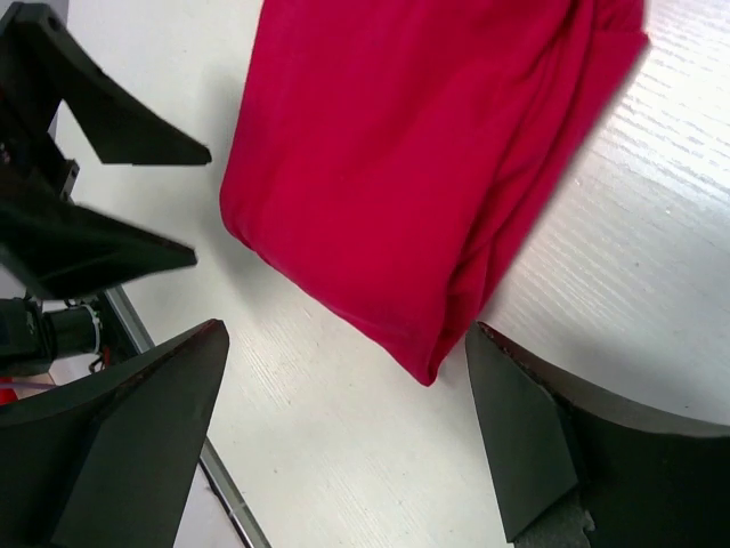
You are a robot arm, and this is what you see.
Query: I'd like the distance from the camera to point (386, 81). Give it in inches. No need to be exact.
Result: 9 inches
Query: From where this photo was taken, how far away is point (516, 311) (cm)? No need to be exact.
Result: 22 centimetres
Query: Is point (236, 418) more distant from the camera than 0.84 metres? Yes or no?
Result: no
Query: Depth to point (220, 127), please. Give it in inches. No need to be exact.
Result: 15 inches
